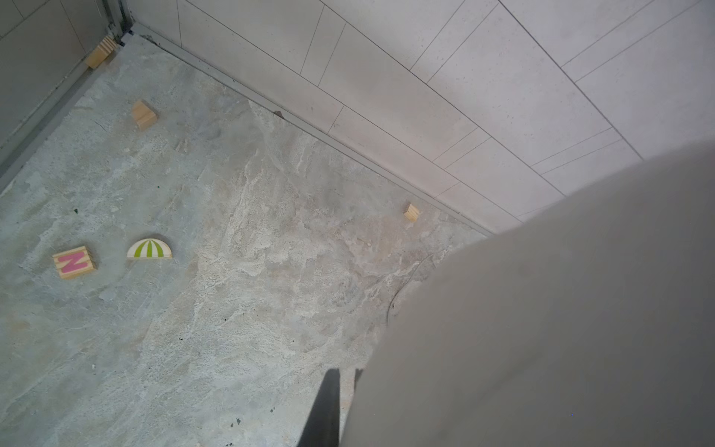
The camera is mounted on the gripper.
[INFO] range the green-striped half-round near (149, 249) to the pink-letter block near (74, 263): 7.5 cm
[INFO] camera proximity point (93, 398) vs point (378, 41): point (93, 398)
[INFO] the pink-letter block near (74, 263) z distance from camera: 30.6 cm
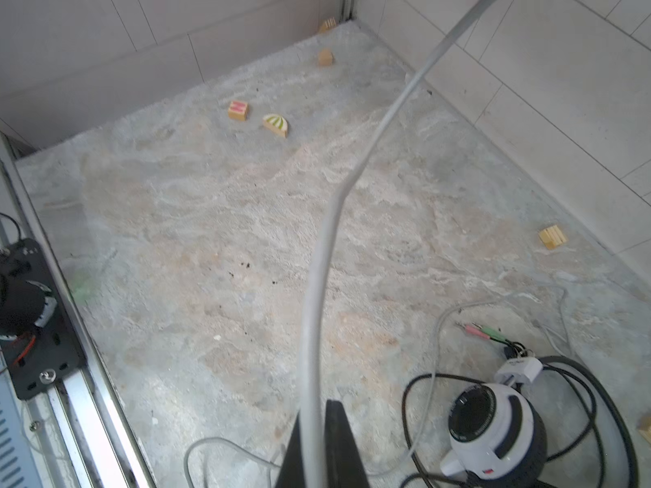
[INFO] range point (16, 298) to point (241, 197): 28.6 cm
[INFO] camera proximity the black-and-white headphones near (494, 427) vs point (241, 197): the black-and-white headphones near (494, 427)
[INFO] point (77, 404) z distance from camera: 31.3 cm
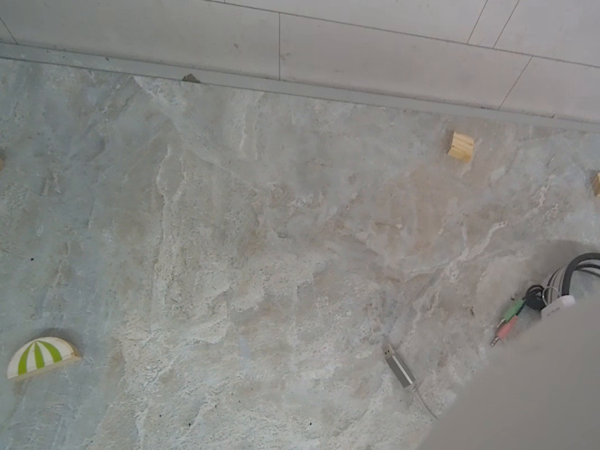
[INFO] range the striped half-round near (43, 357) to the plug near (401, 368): 32.7 cm
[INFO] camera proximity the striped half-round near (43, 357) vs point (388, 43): the striped half-round near (43, 357)
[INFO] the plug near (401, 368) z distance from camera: 37.5 cm
